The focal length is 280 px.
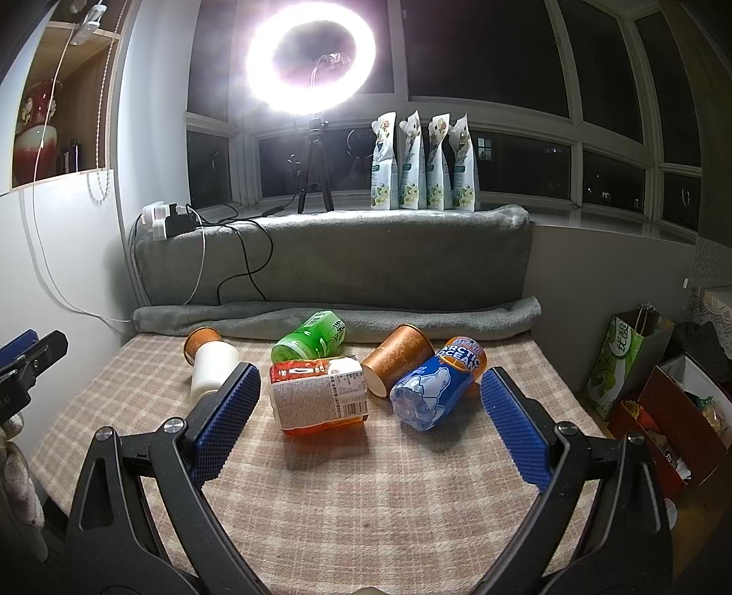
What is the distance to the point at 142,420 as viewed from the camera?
0.268 meters

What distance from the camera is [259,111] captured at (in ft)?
3.368

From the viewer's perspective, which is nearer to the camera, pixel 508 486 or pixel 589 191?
pixel 508 486

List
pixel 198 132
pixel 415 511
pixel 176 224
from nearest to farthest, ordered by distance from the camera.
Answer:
1. pixel 415 511
2. pixel 176 224
3. pixel 198 132

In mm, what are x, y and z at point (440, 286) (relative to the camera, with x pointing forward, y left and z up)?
(483, -126, 6)

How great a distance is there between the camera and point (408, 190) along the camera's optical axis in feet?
1.975

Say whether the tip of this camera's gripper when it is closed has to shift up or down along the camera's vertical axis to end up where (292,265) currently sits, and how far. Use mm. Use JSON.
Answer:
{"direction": "up", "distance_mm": 79}

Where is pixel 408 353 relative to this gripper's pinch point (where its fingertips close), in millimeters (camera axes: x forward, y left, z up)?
(213, -49, -42)

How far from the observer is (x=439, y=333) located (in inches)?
16.99

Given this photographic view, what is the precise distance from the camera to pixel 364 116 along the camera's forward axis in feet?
3.407

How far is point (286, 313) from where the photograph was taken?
1.565ft

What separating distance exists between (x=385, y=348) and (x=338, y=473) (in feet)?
0.545

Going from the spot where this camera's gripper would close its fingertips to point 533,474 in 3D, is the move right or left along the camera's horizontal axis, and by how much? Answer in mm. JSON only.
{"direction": "right", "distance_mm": 49}

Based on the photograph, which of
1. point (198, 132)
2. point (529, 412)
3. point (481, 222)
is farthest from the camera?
point (198, 132)

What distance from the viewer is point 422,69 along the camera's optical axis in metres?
0.953

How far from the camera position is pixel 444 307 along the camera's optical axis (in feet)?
1.632

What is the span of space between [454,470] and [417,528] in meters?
0.074

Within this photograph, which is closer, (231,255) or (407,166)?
(231,255)

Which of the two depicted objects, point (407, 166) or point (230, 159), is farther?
point (230, 159)

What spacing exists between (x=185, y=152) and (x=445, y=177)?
0.796 meters

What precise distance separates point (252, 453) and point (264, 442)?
21mm

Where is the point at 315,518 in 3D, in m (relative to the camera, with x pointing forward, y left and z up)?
(0.187, 0.047, -0.204)

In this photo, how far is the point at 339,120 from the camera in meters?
1.048

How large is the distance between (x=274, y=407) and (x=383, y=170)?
1.694ft

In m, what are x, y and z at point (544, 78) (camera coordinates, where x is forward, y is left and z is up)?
(0.896, -0.877, 1.050)

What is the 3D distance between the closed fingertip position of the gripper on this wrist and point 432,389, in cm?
16.7

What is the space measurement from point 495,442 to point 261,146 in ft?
4.528
